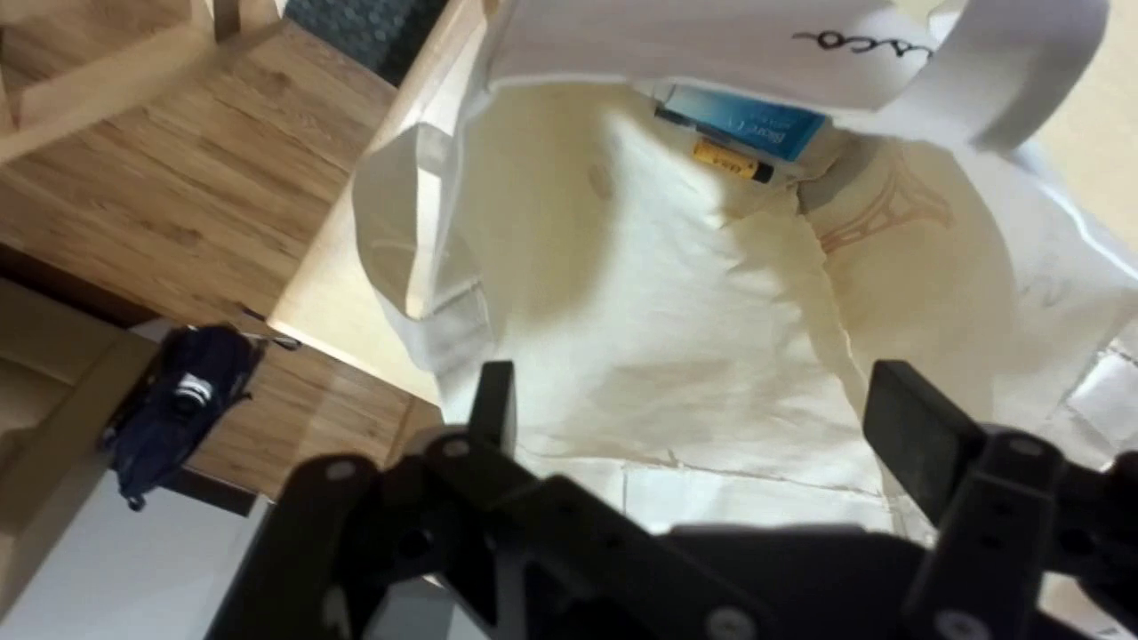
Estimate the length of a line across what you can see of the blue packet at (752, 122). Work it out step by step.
True size ≈ 12.6 cm
Endpoints: (659, 96), (810, 139)
Apparent size = √((810 − 659)² + (139 − 96)²) = 157 px
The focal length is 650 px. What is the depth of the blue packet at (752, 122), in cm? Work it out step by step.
Distance from the camera = focal length × true size / apparent size = 650 × 12.6 / 157 = 52.2 cm
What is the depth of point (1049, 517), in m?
0.091
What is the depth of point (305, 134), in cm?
153.6
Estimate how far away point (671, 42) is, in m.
0.212
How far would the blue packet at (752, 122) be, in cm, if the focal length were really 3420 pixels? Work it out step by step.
Distance from the camera = focal length × true size / apparent size = 3420 × 12.6 / 157 = 274.5 cm
